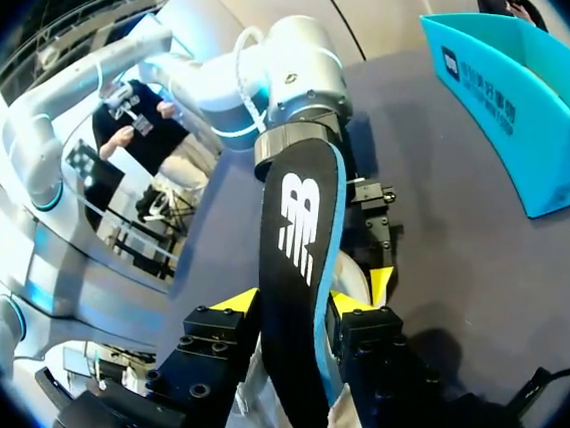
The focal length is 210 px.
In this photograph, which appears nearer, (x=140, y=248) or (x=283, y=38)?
(x=283, y=38)

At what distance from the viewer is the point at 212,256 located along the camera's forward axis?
38.6 cm

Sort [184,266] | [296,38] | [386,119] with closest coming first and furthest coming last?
[296,38] → [386,119] → [184,266]

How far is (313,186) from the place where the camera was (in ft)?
0.353

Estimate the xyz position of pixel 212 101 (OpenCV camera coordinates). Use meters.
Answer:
(-0.100, -0.151, 0.247)

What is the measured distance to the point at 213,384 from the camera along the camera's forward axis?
0.162 feet

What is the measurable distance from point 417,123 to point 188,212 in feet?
8.329

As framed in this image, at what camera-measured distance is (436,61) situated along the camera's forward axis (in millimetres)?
251

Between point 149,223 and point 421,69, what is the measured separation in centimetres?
282.5

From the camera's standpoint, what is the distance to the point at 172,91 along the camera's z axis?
35.2 cm

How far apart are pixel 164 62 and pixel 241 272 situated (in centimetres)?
49.8

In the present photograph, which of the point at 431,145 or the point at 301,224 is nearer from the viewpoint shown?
the point at 301,224

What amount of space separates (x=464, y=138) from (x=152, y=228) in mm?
2859

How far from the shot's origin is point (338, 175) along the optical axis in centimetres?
9.9

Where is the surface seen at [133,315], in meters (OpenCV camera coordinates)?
(-0.517, 0.344, 0.520)

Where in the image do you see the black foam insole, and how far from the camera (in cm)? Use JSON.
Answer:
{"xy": [300, 208], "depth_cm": 11.0}

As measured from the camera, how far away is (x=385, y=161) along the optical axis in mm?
272

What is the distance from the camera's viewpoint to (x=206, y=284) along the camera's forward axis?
35.5cm
